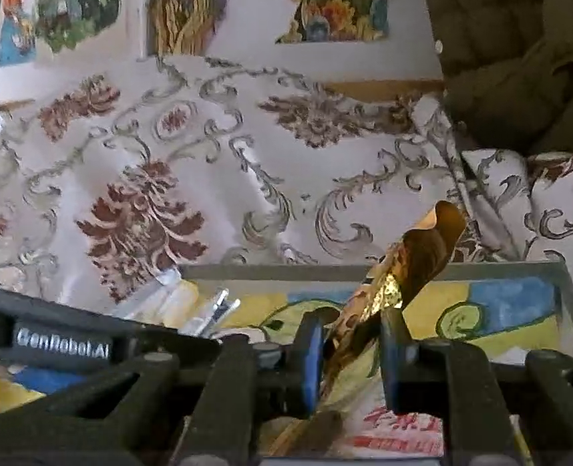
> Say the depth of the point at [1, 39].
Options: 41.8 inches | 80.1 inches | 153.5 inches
41.8 inches
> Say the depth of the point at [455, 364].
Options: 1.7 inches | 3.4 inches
3.4 inches
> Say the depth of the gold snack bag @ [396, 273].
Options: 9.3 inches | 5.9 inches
5.9 inches
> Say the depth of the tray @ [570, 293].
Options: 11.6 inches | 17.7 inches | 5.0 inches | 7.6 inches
11.6 inches
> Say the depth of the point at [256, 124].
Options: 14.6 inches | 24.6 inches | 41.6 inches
24.6 inches
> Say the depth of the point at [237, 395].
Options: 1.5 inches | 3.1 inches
3.1 inches
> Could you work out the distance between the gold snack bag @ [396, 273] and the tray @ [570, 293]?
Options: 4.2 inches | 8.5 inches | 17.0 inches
8.5 inches
